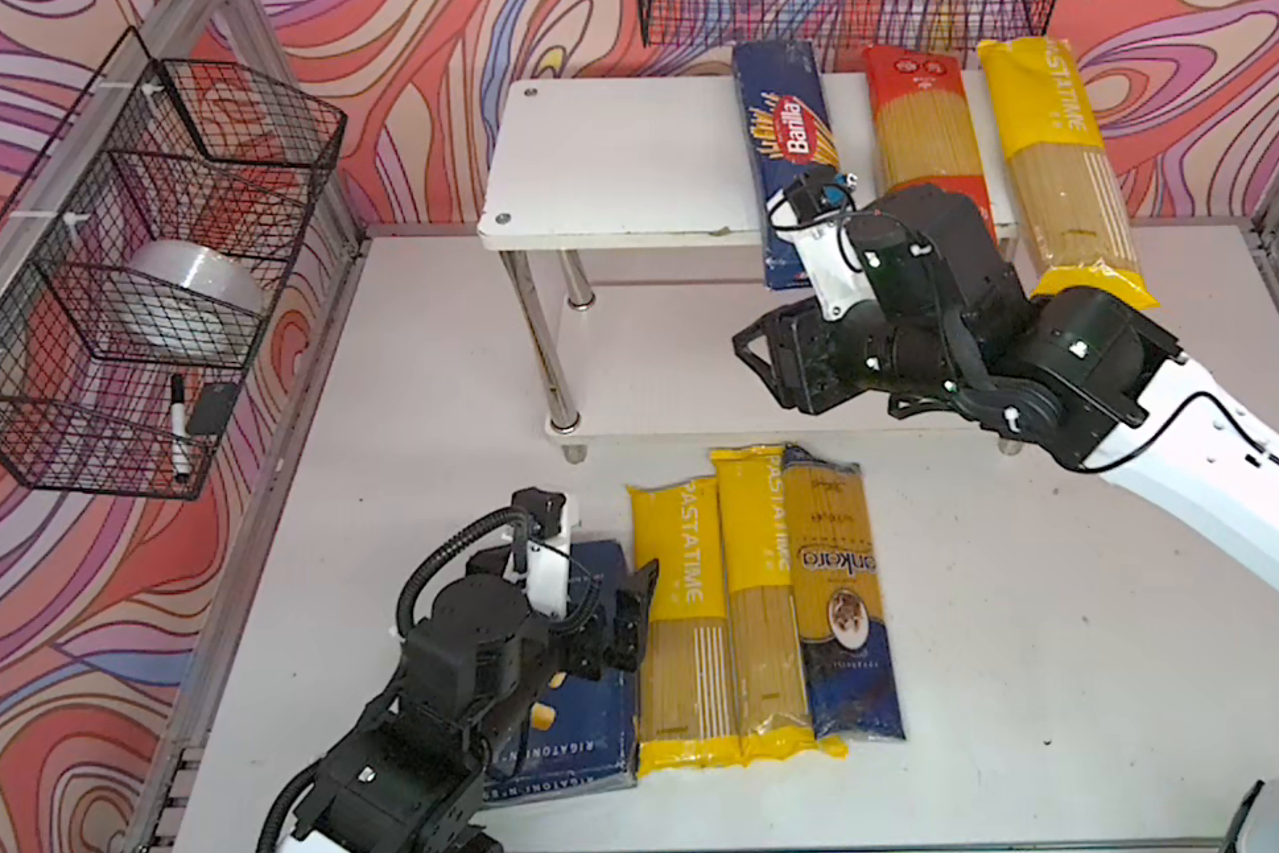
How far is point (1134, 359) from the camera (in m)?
0.480
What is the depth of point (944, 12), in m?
1.060
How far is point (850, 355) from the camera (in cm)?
59.4
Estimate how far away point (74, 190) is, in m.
0.728
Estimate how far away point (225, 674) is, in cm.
87.8
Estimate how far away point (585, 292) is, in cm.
105.8
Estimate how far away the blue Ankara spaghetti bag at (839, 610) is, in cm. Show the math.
Actual size ≈ 24.1 cm
Opposite edges: (818, 481), (860, 738)
Size in the image = √((860 − 818)² + (738 − 481)²) = 260 px
Focal length ≈ 970 px
Distance from the camera = focal length × actual size / size in the image = 970 × 24.1 / 260 = 89.9 cm
